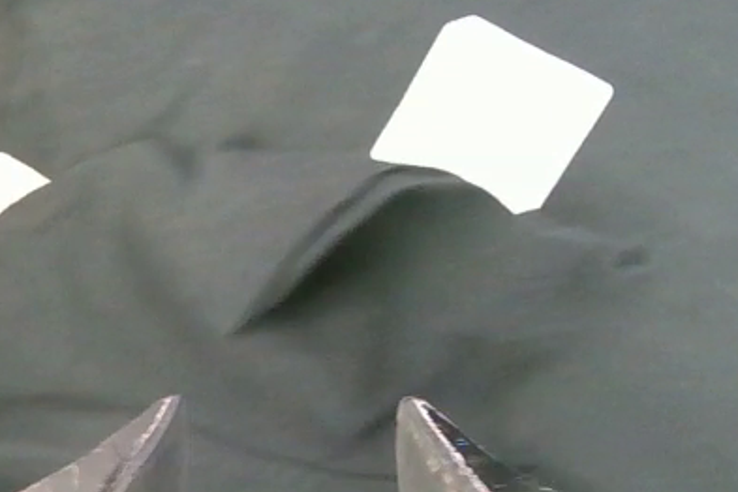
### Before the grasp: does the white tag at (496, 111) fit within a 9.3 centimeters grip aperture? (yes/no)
yes

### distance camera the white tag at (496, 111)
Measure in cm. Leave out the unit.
23

